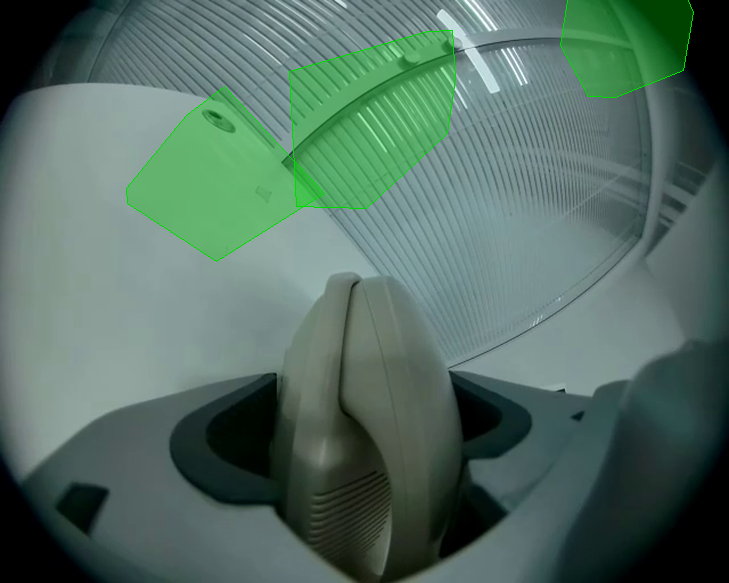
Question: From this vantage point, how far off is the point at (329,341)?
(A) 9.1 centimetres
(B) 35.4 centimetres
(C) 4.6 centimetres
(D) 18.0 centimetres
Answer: A

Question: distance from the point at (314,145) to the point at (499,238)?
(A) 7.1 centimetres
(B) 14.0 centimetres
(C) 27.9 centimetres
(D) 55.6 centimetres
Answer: D

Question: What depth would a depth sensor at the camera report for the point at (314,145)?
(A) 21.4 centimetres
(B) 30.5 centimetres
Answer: B

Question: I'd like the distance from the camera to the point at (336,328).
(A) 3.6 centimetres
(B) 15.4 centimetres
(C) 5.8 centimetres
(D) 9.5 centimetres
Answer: D

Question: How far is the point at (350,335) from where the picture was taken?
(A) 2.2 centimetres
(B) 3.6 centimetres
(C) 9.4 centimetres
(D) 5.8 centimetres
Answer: C

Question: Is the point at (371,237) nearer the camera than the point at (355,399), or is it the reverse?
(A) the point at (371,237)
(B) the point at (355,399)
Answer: B

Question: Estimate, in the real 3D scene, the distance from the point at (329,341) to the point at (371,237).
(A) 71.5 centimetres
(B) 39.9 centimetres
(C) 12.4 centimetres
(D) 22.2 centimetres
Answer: B

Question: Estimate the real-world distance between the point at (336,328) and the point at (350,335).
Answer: 0.9 centimetres

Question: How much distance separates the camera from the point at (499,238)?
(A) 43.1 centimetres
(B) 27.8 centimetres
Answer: A

